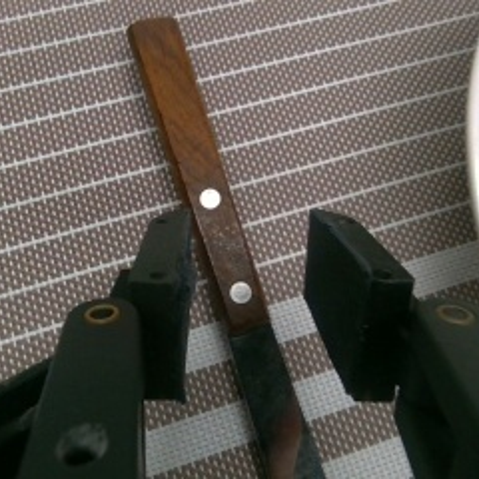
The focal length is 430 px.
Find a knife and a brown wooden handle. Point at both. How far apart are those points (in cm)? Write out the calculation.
Knife: at (284, 436), depth ≈ 11.5 cm
Brown wooden handle: at (156, 42), depth ≈ 13.2 cm
Difference in the image plane ≈ 11.8 cm
Depth difference = 13.2 - 11.5 = 1.7 cm
Distance = √(difference in the image plane² + depth difference²) = √(11.8² + 1.7²) = 11.9 cm
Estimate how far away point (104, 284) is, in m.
0.127
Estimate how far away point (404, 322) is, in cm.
7.6
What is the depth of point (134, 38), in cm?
13.2
